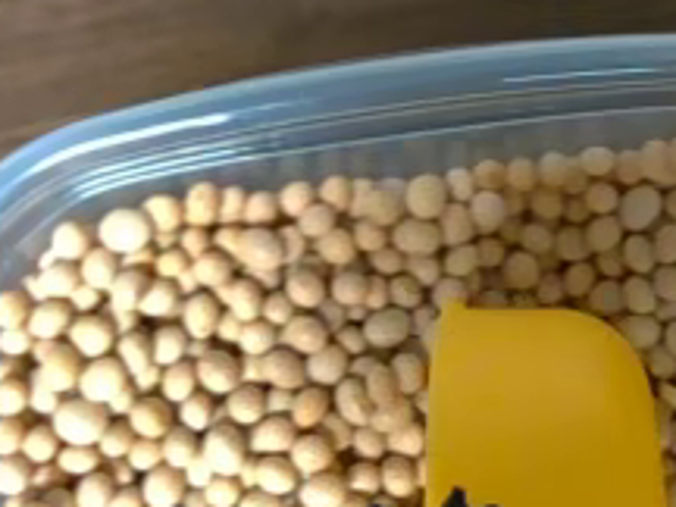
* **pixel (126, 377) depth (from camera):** 16.8 cm.
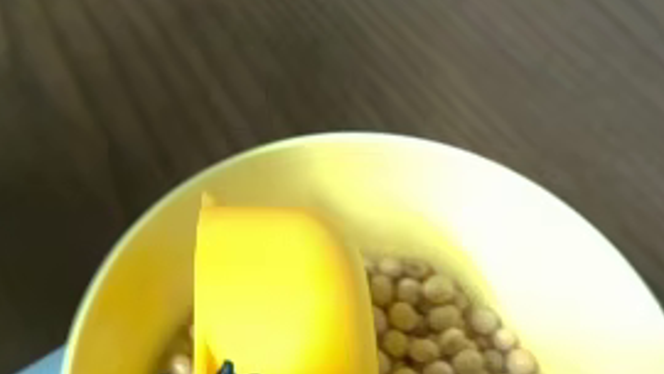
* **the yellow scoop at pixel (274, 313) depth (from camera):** 12.1 cm.
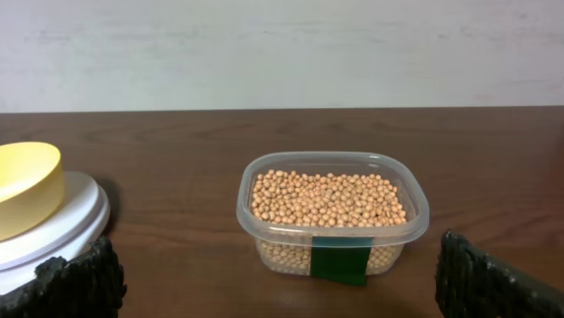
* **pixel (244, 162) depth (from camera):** 45.2 cm.
